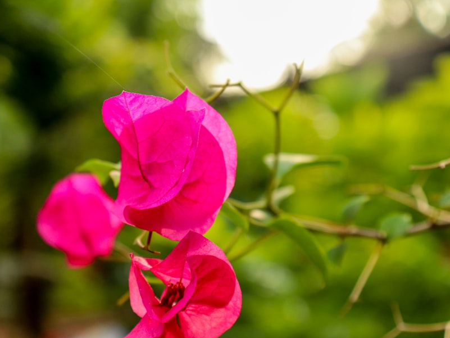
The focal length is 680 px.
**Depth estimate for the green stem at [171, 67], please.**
Roughly 21 cm

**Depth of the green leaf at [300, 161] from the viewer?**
Roughly 25 cm

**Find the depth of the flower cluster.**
Roughly 17 cm

